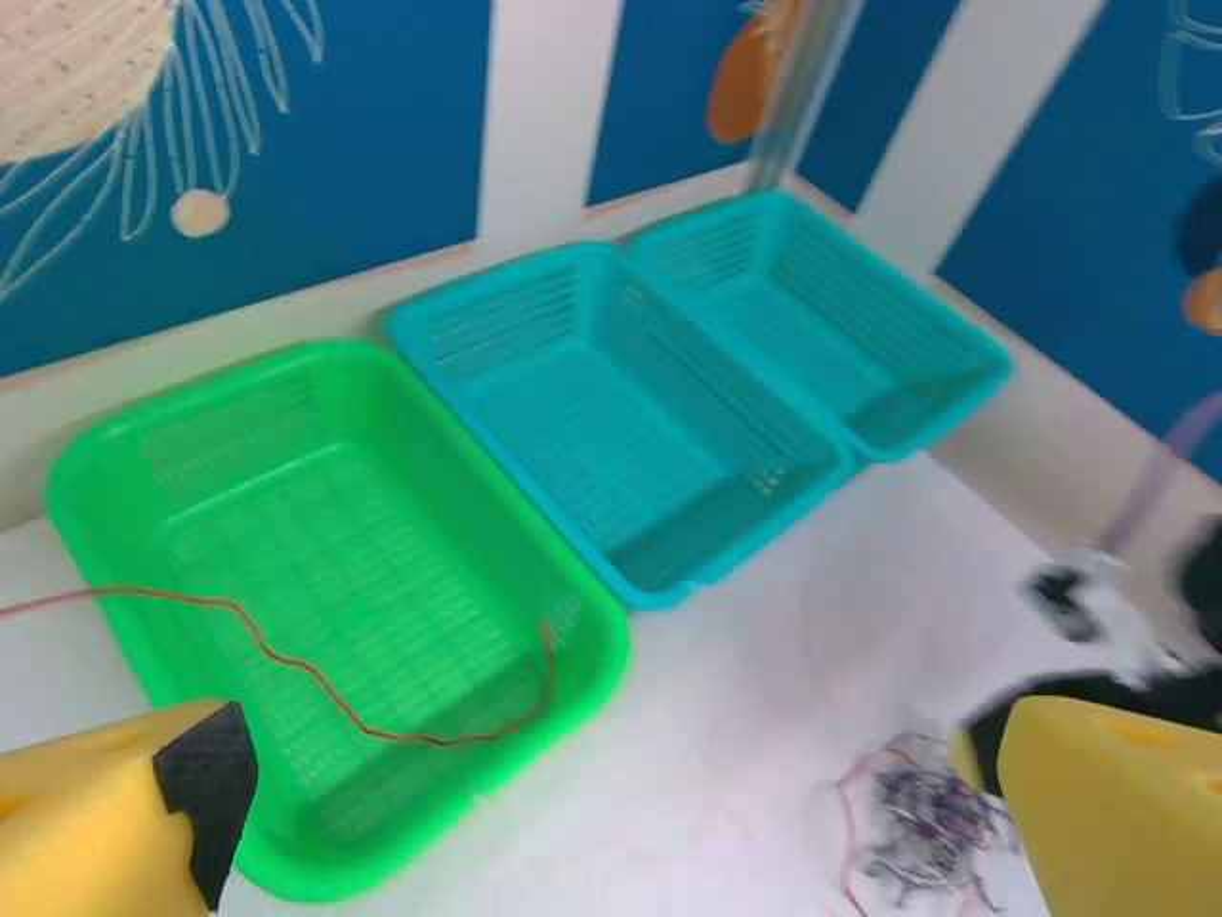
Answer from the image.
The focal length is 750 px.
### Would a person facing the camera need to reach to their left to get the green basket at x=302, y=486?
no

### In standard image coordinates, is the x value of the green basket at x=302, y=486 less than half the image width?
yes

